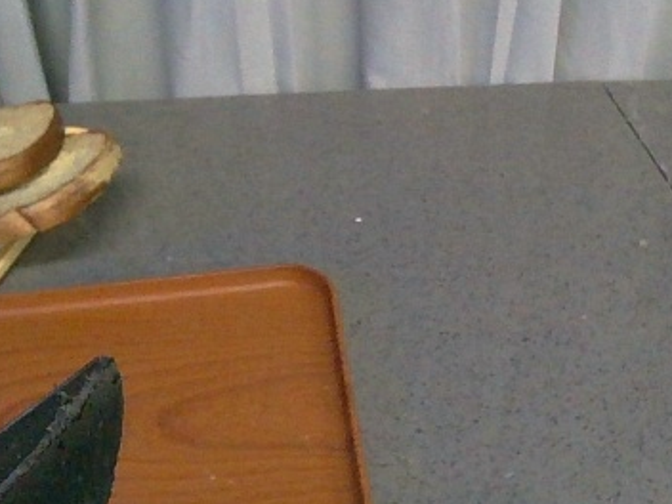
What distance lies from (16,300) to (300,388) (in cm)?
19.4

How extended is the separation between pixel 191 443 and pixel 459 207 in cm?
26.4

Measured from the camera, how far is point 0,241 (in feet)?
1.561

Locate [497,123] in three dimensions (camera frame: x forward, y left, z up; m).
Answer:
(0.658, -0.142, 0.114)

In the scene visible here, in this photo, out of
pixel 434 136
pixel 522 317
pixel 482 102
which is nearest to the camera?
pixel 522 317

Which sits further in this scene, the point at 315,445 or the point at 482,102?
the point at 482,102

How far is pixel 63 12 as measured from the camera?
683 millimetres

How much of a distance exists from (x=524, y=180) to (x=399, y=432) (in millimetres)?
266

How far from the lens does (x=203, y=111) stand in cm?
69.8

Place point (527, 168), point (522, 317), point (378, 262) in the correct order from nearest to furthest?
1. point (522, 317)
2. point (378, 262)
3. point (527, 168)

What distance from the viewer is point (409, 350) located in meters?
0.439

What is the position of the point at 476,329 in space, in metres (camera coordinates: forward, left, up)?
(0.450, -0.084, -0.046)

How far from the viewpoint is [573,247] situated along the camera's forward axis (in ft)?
1.673

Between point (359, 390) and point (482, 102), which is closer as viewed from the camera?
point (359, 390)

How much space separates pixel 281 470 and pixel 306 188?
26.1 cm

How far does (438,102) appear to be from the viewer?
0.694m

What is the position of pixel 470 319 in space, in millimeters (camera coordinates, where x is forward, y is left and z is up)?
(457, -81, -40)

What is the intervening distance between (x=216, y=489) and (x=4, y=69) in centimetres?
50.5

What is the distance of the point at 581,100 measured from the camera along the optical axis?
2.246 ft

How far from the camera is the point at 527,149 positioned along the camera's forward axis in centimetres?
61.6

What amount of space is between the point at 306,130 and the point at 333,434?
33.5 cm

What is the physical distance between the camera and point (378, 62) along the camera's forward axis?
2.300 ft

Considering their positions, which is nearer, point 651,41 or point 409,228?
point 409,228
